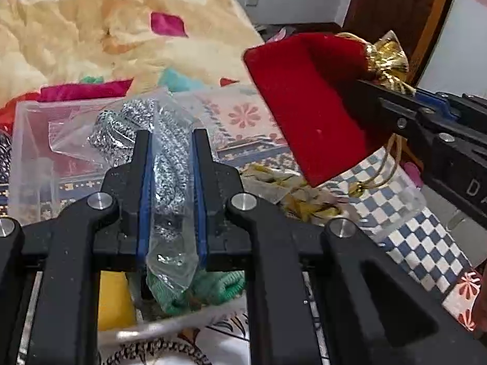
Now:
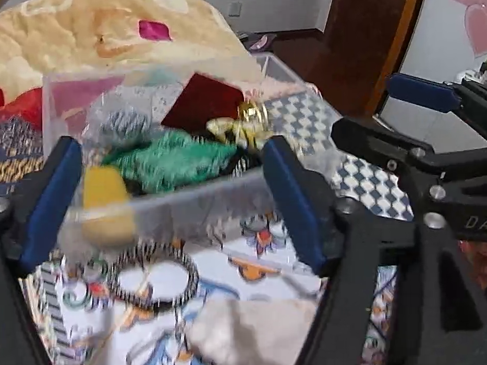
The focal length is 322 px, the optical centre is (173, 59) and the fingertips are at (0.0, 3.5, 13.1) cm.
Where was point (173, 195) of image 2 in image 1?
[187, 315]
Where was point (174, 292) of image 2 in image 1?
out of view
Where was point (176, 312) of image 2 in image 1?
out of view
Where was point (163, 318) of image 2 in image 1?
out of view
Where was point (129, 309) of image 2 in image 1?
out of view
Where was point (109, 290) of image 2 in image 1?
out of view
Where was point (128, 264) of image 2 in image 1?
[126, 358]
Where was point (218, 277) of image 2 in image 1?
out of view
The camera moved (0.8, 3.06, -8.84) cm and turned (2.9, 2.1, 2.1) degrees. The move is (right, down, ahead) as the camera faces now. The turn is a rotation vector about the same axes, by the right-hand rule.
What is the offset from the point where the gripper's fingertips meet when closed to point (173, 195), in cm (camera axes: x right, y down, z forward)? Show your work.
Match in image 1: (187, 315)
Lens distortion: too large to triangulate
Depth ≈ 19.0 cm
Right of the camera ≈ 0.0 cm
Down from the camera ≈ 8.6 cm
From the fingertips = (right, down, depth) − fingertips = (0.0, 8.6, 19.0) − (0.0, 3.5, 13.1) = (0.0, 5.1, 5.9) cm
Would closing now pinch that exact spot? no
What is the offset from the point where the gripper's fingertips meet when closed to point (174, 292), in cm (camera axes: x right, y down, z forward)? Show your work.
Match in image 1: out of view, so can't triangulate
Depth ≈ 18.9 cm
Right of the camera ≈ 0.1 cm
Down from the camera ≈ 17.0 cm
From the fingertips = (right, down, depth) − fingertips = (0.1, 17.0, 18.9) − (0.0, 3.5, 13.1) = (0.1, 13.5, 5.8) cm
Would closing now pinch that exact spot? no
